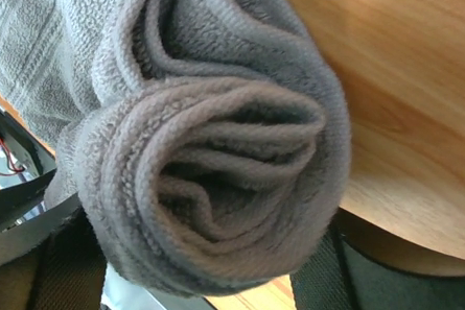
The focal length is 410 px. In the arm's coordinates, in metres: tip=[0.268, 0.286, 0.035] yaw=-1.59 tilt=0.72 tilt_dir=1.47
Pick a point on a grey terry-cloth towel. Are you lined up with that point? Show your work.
Grey terry-cloth towel: pixel (120, 14)
Spot straight below the gripper: (234, 145)
Gap right in the picture ~ -0.016 m
Gap up in the picture ~ 0.068 m
Picture right, in the arm's axes = (cos(yaw), sin(yaw)) = (cos(-1.59), sin(-1.59)) = (-0.019, -1.000)
Picture up, in the arm's axes = (-sin(yaw), cos(yaw)) = (1.000, -0.019)
Move = gap right * picture right + gap up * picture up = -0.016 * (-0.019, -1.000) + 0.068 * (1.000, -0.019) = (0.068, 0.015) m
Target = tip + move = (0.268, 0.286) + (0.068, 0.015) = (0.336, 0.301) m
Length of the move = sqrt(0.068**2 + 0.015**2) = 0.070 m
Lined up (within 0.02 m)? 0.070 >= 0.02, so no
